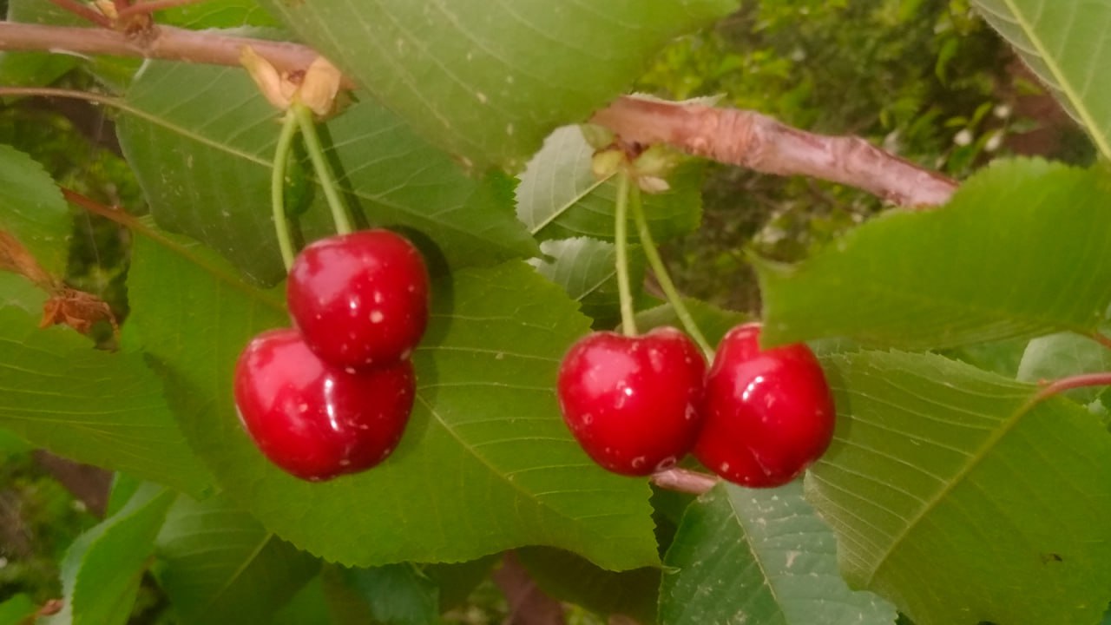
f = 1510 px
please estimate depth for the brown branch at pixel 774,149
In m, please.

About 0.207 metres.

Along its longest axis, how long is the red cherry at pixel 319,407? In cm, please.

About 2.6 centimetres.

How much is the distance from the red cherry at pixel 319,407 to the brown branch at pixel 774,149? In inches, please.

About 3.1 inches.

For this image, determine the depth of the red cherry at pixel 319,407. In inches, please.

About 9.0 inches.

